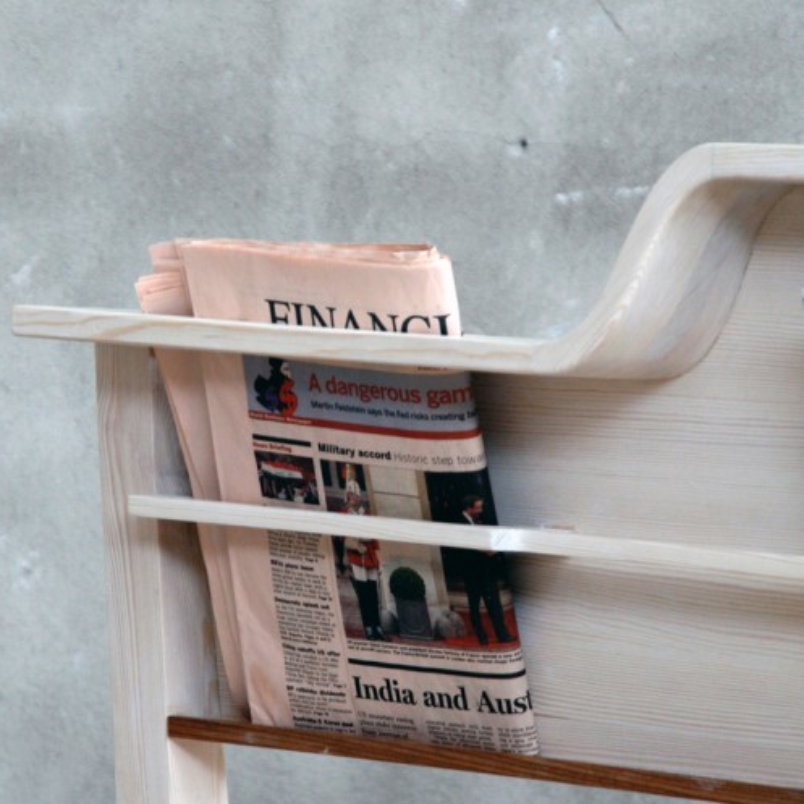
sensor-to-folded newspaper located at (342, 463) distance: 1.4 meters
max dimension of the folded newspaper located at (342, 463): 0.3 meters
width across the folded newspaper located at (342, 463): 0.2 meters
